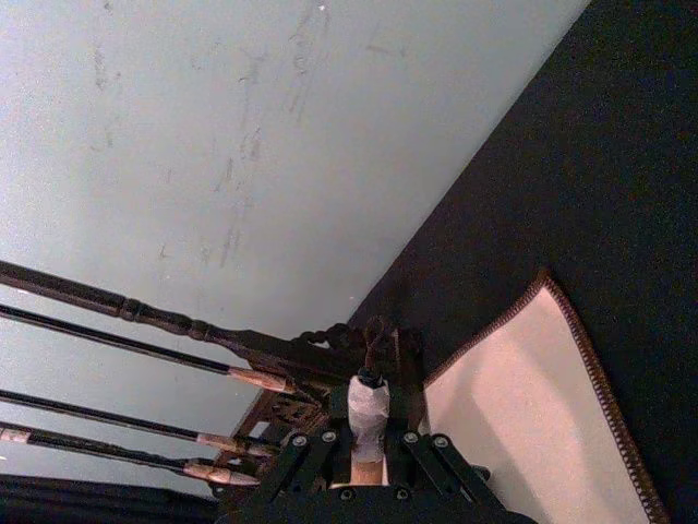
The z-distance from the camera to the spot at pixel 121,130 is 346 millimeters.
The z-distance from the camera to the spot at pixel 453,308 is 312 millimeters.
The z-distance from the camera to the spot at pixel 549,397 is 205 millimeters.
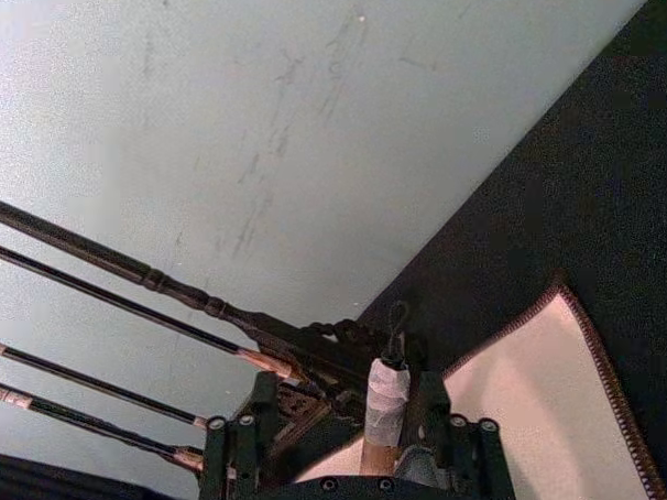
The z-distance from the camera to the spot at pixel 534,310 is 248 millimeters.
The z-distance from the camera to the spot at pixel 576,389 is 202 millimeters.
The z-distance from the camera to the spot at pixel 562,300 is 230 millimeters.
